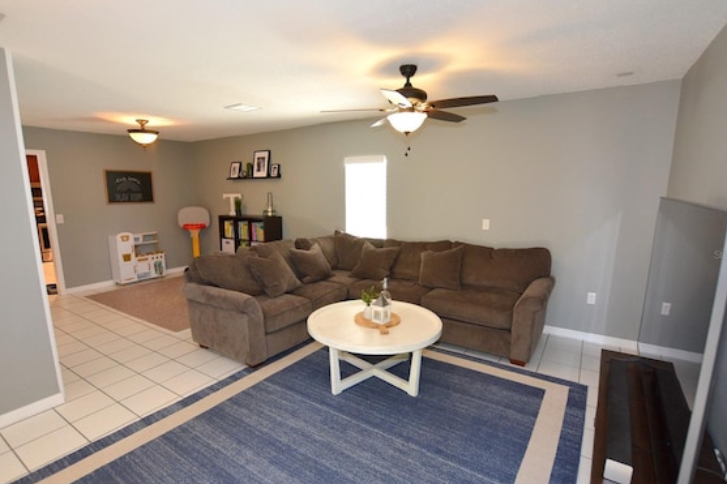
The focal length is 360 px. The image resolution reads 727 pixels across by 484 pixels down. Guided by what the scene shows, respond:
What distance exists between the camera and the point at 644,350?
210 centimetres

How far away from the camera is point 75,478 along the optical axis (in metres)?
1.89

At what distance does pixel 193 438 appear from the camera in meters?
2.22

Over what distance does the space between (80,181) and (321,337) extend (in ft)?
17.1

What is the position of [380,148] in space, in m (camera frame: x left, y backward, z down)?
(-0.21, -4.81, -1.22)

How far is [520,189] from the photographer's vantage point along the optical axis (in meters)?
4.01

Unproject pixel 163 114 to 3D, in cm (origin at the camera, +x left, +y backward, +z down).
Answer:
(246, -437, -156)

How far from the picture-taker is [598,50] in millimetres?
2600

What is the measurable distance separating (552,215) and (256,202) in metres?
4.54

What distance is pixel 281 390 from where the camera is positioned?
2.80 meters

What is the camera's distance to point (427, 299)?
3649 mm

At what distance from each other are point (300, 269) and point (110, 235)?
390 cm

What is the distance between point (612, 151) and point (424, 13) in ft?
8.56

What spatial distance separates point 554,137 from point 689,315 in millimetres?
2770

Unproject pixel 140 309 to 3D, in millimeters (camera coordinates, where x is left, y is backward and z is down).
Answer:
(3003, -4670, 916)

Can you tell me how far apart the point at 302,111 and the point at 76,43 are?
2378mm

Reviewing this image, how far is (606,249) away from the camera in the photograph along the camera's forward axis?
3.70 m

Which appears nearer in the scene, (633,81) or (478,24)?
(478,24)

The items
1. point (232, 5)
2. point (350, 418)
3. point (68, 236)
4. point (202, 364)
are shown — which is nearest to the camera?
point (232, 5)

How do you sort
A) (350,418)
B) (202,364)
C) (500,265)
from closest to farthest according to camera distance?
(350,418) → (202,364) → (500,265)

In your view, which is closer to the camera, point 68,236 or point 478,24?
point 478,24

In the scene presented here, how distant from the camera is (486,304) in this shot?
343 centimetres

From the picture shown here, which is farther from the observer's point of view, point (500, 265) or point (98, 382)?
point (500, 265)
